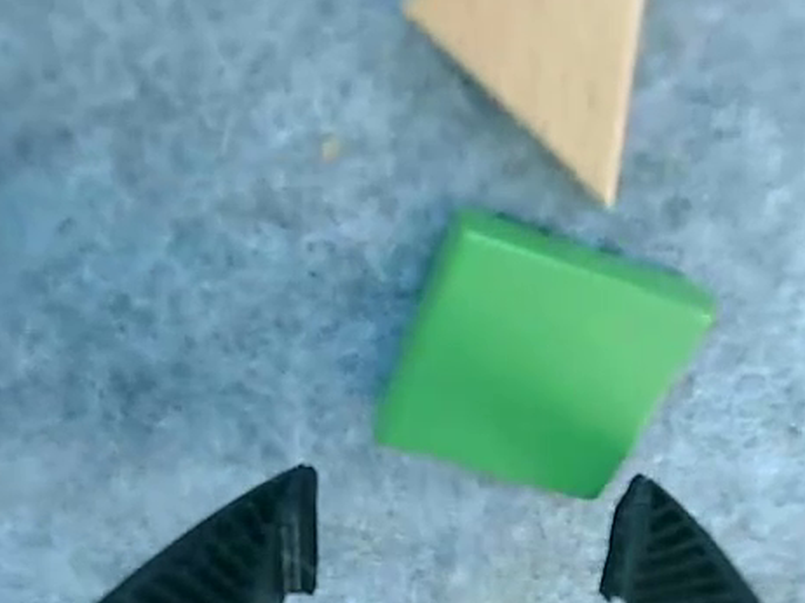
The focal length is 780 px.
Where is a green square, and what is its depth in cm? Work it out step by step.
Position in the image: (546, 345)
Endpoints: (414, 322), (658, 400)
Size in pixels = sqrt((658 - 414)^2 + (400 - 322)^2) = 256 px
True size ≈ 3.4 cm
Distance = focal length * true size / size in pixels = 780 * 3.4 / 256 = 10.4 cm
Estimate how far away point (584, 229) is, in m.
0.102
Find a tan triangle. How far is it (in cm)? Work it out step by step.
Position in the image: (534, 6)
Endpoints: (430, 36), (634, 66)
Size in pixels = sqrt((634 - 430)^2 + (66 - 36)^2) = 206 px
True size ≈ 2.1 cm
Distance = focal length * true size / size in pixels = 780 * 2.1 / 206 = 8.0 cm
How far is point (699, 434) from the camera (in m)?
0.119
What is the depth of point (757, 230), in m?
0.101
